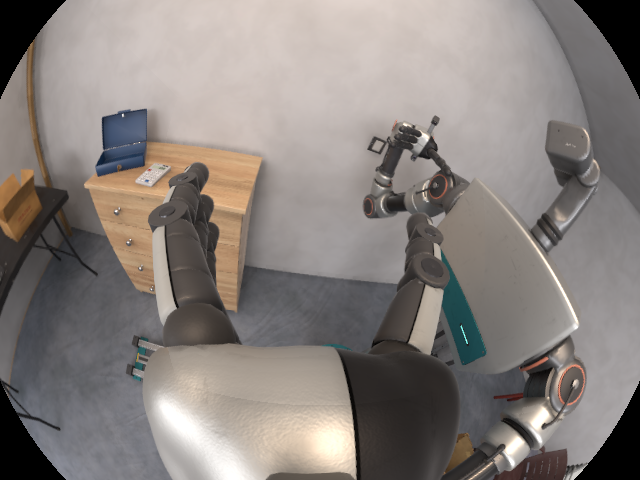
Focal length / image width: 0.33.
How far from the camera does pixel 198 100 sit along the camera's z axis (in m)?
0.73

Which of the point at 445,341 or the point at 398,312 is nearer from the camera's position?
the point at 398,312

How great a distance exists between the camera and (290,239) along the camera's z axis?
1.47m

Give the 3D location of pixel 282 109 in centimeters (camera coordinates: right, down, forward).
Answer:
(-17.5, -60.7, 84.1)

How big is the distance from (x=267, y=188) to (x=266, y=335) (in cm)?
96.0

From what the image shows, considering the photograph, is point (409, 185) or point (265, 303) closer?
point (409, 185)

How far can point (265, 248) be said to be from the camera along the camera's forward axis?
1513mm

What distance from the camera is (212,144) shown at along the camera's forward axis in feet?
3.00

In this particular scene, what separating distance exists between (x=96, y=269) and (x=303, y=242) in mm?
1787

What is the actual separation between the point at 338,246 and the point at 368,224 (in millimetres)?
287

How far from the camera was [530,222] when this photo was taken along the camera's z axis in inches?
62.75

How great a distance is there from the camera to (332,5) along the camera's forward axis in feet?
1.58

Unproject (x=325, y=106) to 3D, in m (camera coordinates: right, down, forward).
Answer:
(0.026, -0.624, 0.849)

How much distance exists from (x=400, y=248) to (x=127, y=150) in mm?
1958

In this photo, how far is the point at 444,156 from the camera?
1061 millimetres

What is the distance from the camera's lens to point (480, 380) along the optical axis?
1.46 m

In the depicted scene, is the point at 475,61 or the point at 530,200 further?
the point at 530,200

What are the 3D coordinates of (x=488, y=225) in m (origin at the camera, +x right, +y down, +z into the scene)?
(0.318, -0.027, 0.308)

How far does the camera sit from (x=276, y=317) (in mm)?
1427

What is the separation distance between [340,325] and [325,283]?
0.40 m

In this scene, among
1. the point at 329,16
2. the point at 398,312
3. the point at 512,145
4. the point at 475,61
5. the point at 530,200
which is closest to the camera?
the point at 398,312

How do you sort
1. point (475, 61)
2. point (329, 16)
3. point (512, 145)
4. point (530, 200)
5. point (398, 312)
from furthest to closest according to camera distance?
point (530, 200) > point (512, 145) > point (475, 61) > point (329, 16) > point (398, 312)

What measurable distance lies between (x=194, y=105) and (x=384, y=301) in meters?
2.06
